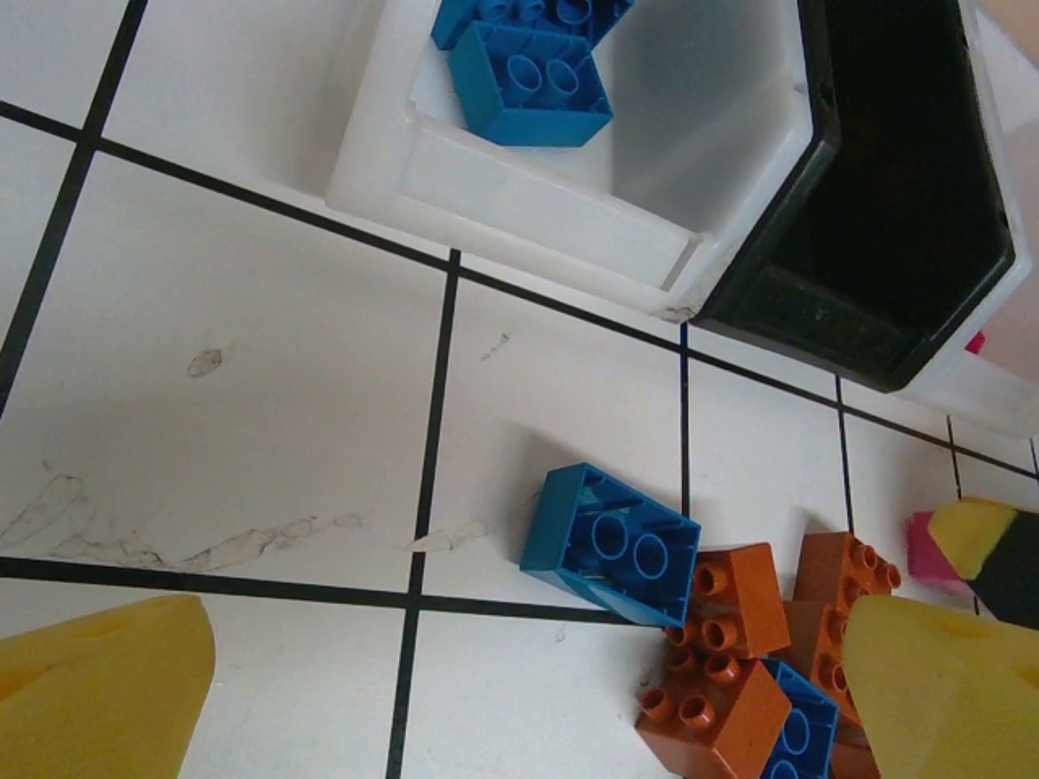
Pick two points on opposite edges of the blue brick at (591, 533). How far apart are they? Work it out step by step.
Actual size ≈ 5.1 cm
Opposite edges: (537, 509), (690, 579)
Apparent size = sqrt((690 - 537)^2 + (579 - 509)^2) = 168 px
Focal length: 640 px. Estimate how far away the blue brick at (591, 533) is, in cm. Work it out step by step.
Depth = focal length * actual size / apparent size = 640 * 5.1 / 168 = 19.4 cm
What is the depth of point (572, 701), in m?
0.188
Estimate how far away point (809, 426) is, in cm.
28.1
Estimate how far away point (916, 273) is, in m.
0.264
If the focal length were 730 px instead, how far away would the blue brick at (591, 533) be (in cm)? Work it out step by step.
Depth = focal length * actual size / apparent size = 730 * 5.1 / 168 = 22.2 cm
